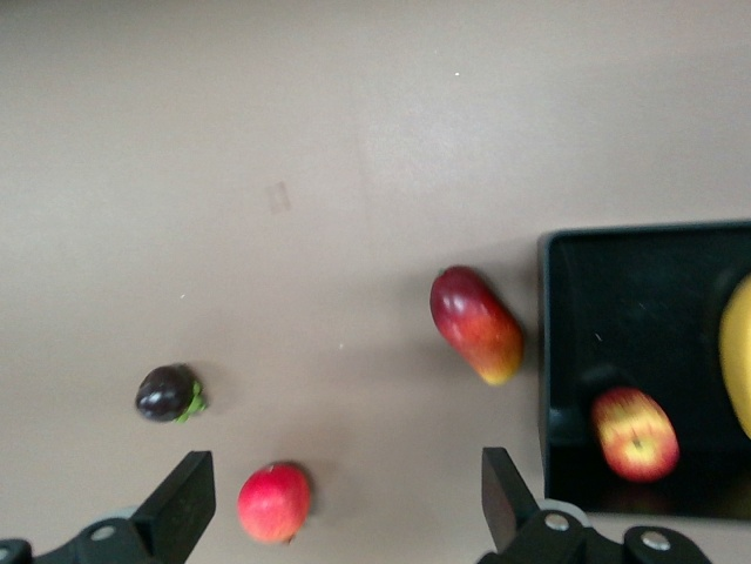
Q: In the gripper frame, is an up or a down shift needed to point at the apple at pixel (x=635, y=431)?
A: down
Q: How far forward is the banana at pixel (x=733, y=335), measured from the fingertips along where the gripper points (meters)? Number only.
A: 0.244
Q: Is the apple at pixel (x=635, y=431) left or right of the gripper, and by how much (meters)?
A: right 0.232
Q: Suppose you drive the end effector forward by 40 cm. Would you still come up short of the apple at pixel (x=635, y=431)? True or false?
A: False
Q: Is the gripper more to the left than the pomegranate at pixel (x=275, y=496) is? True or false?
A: False
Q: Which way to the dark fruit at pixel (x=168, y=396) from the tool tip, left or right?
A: left
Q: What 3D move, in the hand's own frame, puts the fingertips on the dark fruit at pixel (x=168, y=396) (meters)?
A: left 0.220, down 0.086, forward 0.322
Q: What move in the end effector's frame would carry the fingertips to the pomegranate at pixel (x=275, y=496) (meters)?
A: left 0.101, down 0.187, forward 0.301
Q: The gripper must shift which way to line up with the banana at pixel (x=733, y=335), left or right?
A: right
